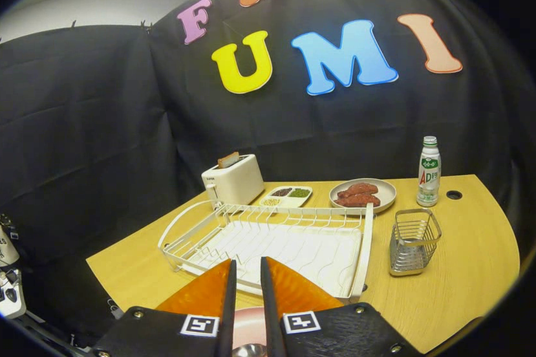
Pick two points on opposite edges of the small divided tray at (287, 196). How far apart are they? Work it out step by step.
Actual span ≈ 16.8 cm
Opposite edges: (262, 196), (310, 196)
Span in pixels = 310 − 262 = 48 px
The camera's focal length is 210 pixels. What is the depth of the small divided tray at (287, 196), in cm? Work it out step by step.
Distance = focal length × actual span ÷ span in pixels = 210 × 16.8 ÷ 48 = 73.5 cm
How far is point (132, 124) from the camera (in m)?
1.021
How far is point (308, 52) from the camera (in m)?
0.667
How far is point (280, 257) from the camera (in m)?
0.402
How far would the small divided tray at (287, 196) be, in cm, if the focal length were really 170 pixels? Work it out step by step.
Distance = focal length × actual span ÷ span in pixels = 170 × 16.8 ÷ 48 = 59.5 cm
